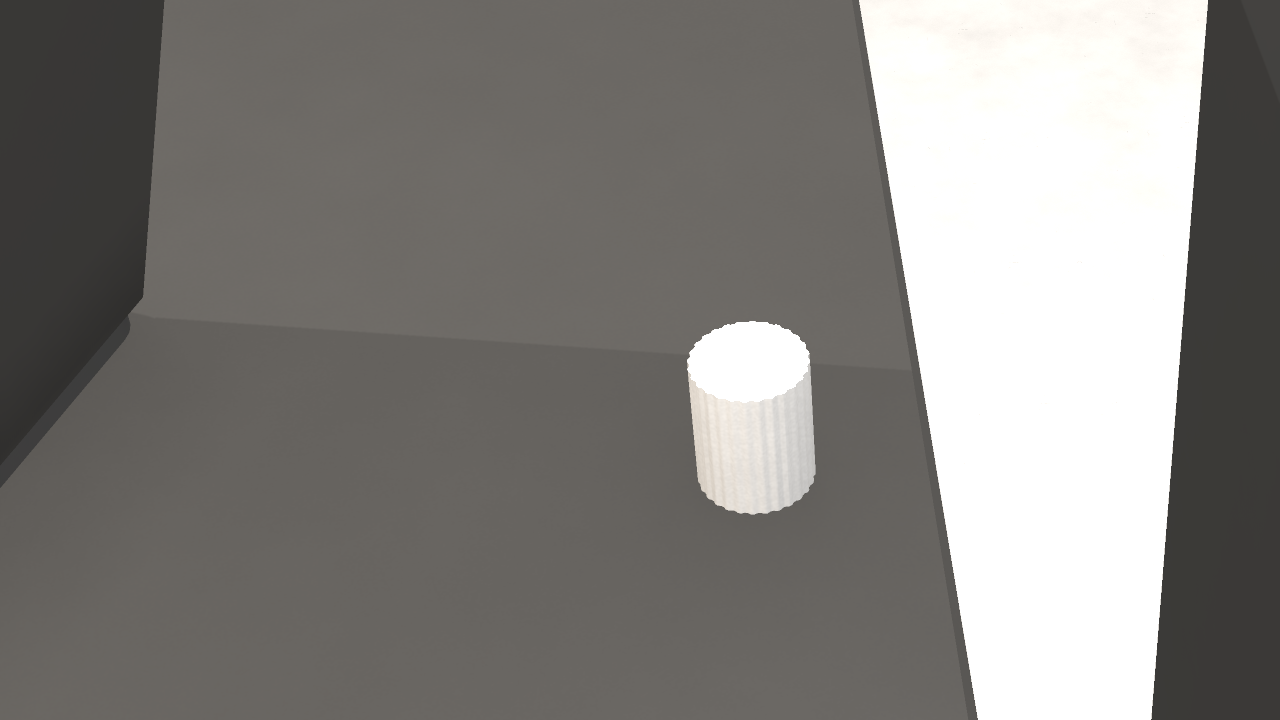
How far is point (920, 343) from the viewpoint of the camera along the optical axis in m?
1.864

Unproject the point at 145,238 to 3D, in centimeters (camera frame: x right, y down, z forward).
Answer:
(-10.8, -2.7, 54.3)

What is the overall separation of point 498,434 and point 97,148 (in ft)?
0.334

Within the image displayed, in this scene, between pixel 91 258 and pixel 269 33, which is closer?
pixel 91 258

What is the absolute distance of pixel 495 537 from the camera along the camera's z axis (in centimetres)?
50.2

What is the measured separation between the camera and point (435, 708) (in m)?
0.469

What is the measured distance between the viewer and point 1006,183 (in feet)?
6.569

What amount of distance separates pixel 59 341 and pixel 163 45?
0.151 metres

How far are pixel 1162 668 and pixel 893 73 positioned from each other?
3.199ft

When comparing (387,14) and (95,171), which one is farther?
(387,14)

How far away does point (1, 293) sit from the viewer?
0.481 meters

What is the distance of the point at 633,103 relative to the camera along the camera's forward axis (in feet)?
2.009

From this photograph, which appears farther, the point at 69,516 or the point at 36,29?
the point at 69,516

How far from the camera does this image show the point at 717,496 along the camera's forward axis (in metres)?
0.502

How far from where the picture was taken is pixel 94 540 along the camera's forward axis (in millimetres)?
511

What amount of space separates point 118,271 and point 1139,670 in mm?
1176

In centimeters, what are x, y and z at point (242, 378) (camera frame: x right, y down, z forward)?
(-8.7, 0.4, 54.6)

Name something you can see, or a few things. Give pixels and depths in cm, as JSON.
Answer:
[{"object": "cap", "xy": [752, 417], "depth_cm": 48.4}]
